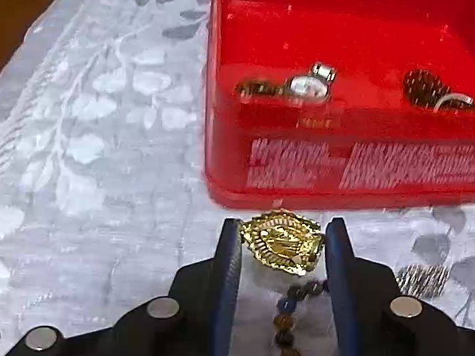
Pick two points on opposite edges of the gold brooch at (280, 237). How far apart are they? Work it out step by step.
Actual size ≈ 1.9 cm
Edges: (270, 269), (289, 211)
Size in the image = sqrt((289 - 270)^2 + (269 - 211)^2) = 61 px
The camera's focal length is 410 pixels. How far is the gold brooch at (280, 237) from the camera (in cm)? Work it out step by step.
Distance = focal length * actual size / size in the image = 410 * 1.9 / 61 = 12.8 cm
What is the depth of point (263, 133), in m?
0.163
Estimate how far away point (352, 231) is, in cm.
19.8
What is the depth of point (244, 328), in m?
0.152
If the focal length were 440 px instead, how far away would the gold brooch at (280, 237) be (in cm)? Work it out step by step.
Distance = focal length * actual size / size in the image = 440 * 1.9 / 61 = 13.7 cm
